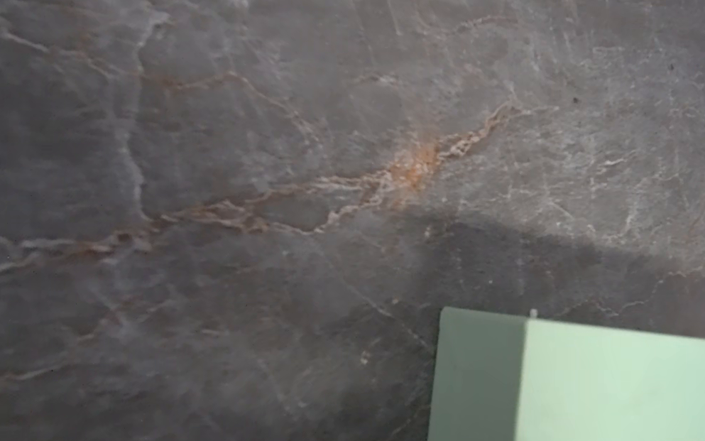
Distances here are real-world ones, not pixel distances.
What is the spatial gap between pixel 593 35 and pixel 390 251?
0.314 ft

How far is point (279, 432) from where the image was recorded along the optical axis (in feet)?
0.352

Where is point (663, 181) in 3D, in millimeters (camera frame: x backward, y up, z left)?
(-155, 13, -109)

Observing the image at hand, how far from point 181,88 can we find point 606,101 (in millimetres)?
124

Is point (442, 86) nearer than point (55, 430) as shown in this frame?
No

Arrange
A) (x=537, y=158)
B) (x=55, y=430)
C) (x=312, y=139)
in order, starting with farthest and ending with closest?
(x=537, y=158) > (x=312, y=139) > (x=55, y=430)

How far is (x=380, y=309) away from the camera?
11.8 centimetres

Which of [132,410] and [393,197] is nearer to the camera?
[132,410]

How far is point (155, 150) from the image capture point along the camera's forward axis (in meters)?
0.105

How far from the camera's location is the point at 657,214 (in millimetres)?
153

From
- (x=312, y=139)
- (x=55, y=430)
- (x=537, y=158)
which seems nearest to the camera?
(x=55, y=430)

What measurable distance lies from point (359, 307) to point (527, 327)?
0.043 metres

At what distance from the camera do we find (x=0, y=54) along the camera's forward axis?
9.8 centimetres

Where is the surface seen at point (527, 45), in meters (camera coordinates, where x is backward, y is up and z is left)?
(-0.139, 0.048, -0.052)

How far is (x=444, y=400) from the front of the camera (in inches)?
4.39

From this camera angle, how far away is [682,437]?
9.8 centimetres

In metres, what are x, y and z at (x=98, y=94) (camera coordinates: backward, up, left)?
(-0.102, 0.022, 0.048)

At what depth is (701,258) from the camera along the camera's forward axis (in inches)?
6.29

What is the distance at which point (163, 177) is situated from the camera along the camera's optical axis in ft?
0.343

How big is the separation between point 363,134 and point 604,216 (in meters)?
0.084

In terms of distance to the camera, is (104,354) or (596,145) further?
(596,145)

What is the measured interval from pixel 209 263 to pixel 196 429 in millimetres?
33
